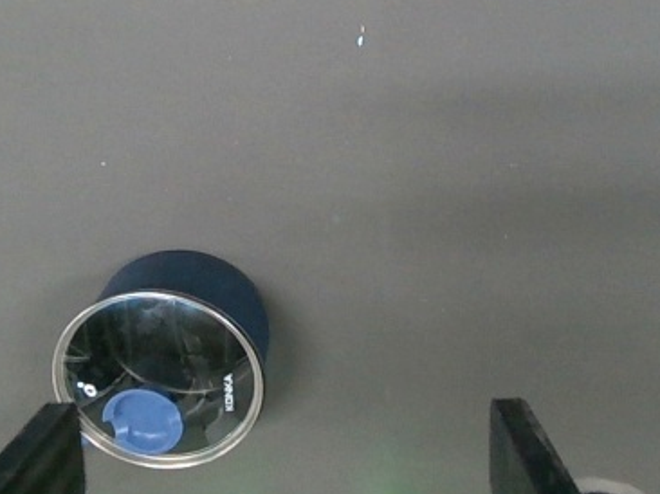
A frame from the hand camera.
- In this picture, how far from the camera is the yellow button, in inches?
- No yellow button in view, so I can't say.
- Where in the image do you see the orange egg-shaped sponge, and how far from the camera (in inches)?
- I'd need a view that shows the orange egg-shaped sponge, and this one doesn't.
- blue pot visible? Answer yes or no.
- yes
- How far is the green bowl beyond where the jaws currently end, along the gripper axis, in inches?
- I'd need a view that shows the green bowl, and this one doesn't.
